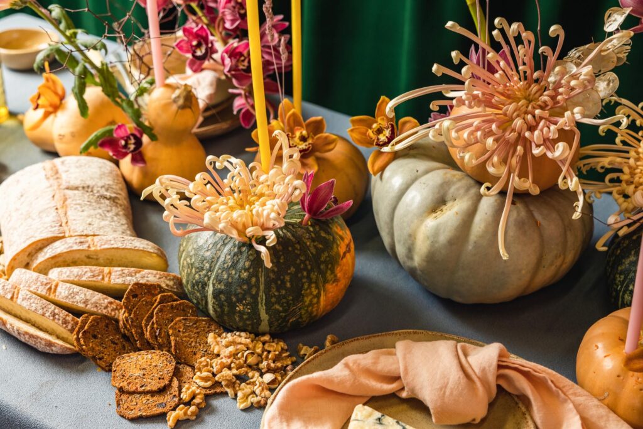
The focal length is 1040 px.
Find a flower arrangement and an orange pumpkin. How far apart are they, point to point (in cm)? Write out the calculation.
Flower arrangement: pixel (520, 108), depth ≈ 75.0 cm
Orange pumpkin: pixel (539, 163), depth ≈ 77.5 cm
Difference in the image plane ≈ 4.3 cm
Depth difference = 77.5 - 75.0 = 2.5 cm
Distance = √(difference in the image plane² + depth difference²) = √(4.3² + 2.5²) = 5.0 cm
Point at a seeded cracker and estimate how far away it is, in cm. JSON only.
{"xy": [148, 402], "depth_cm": 74.8}
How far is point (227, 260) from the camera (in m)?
0.77
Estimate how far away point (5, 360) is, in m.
0.79
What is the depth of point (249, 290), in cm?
76.9
